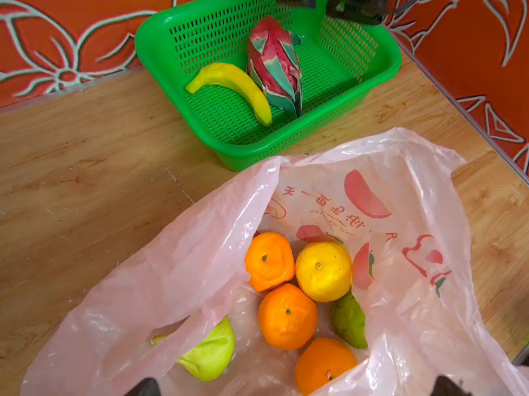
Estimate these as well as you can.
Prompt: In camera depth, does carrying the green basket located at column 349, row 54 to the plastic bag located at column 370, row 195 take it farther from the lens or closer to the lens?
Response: closer

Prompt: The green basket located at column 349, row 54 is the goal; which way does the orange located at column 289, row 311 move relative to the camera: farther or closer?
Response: farther

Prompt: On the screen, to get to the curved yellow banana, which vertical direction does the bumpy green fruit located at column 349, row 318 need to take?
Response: up

